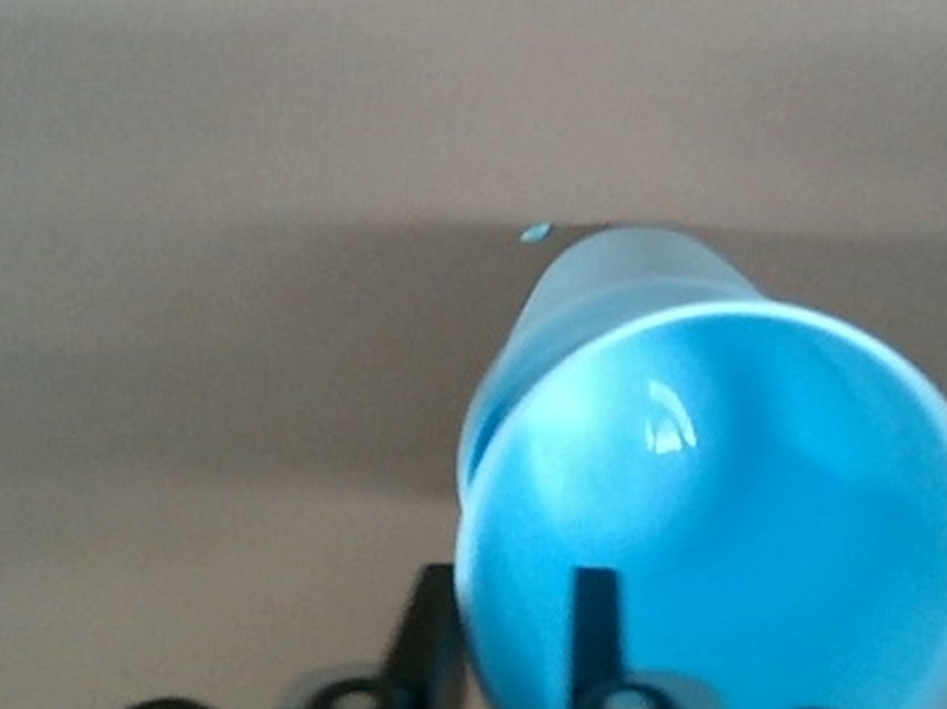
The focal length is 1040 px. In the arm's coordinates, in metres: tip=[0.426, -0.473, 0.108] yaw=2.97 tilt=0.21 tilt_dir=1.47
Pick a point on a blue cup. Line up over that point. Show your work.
Blue cup: pixel (721, 518)
Where the gripper would land: (517, 666)
Gap right in the image ~ 0.043 m
Gap up in the image ~ -0.015 m, after correcting for the viewing angle (in raw pixels, the point is above the landing spot)
Image right, in the arm's axes = (cos(yaw), sin(yaw)) = (cos(2.97), sin(2.97)) = (-0.985, 0.171)
Image up, in the arm's axes = (-sin(yaw), cos(yaw)) = (-0.171, -0.985)
Move = gap right * image right + gap up * image up = 0.043 * (-0.985, 0.171) + (-0.015) * (-0.171, -0.985) = (-0.040, 0.022) m
Goal = tip + move = (0.426, -0.473) + (-0.040, 0.022) = (0.386, -0.451) m
Length of the move = sqrt((-0.040)**2 + 0.022**2) = 0.046 m
Lined up before moving (within 0.02 m)? 0.046 >= 0.02, so no
